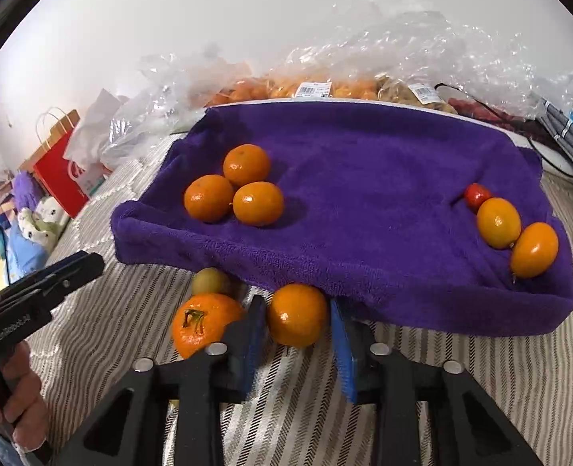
Could you estimate how far the larger orange at pixel x=201, y=323 is from the camera? Answer: around 0.105 metres
Pick the nearer of the spot at x=442, y=341 and the spot at x=271, y=237. Answer: the spot at x=442, y=341
